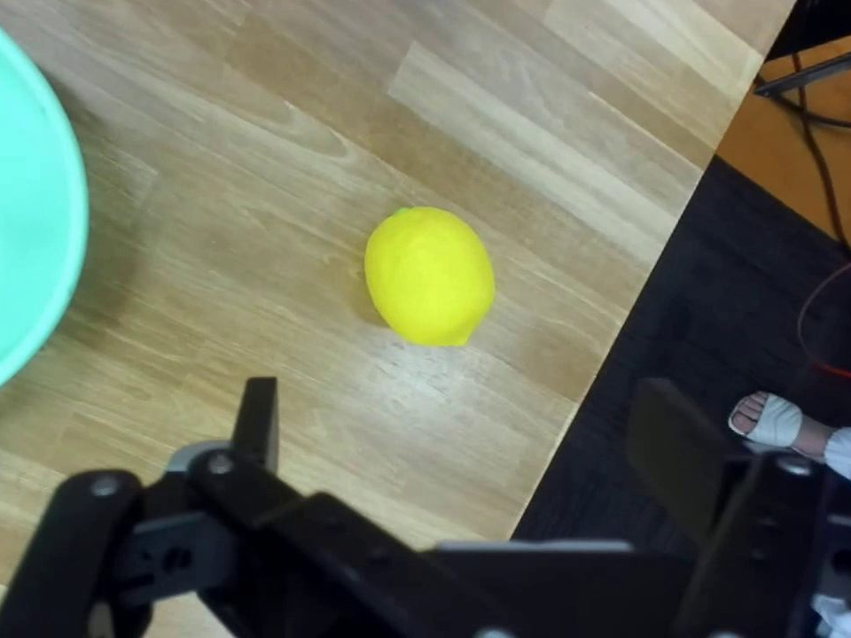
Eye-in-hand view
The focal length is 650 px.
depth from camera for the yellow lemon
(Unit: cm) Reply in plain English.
Maybe 25.3 cm.
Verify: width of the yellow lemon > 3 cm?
Yes
